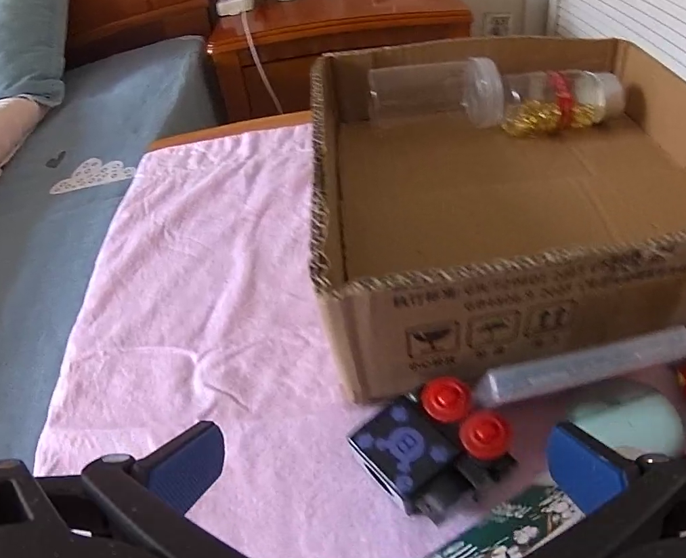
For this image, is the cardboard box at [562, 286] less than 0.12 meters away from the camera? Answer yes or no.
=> No.
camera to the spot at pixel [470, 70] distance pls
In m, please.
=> 0.326
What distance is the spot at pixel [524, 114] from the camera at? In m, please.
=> 0.325
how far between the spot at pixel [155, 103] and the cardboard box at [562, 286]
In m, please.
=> 0.705
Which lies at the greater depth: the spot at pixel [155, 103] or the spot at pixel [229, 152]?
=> spot at pixel [155, 103]
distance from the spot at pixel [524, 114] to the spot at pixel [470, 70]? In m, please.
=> 0.049
